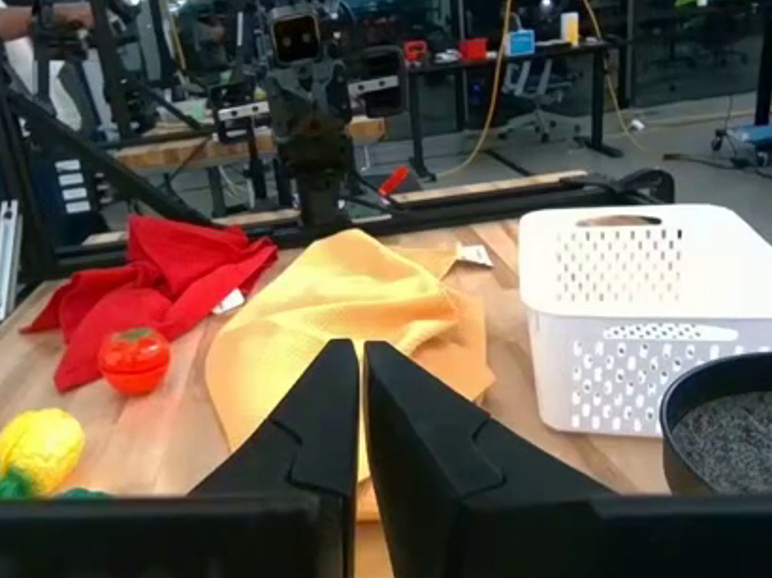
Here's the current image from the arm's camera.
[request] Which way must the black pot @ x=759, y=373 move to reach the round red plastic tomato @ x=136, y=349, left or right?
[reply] Left
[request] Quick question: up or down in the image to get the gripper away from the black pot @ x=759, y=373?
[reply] Up
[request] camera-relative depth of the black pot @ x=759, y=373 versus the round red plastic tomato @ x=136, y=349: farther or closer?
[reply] Closer
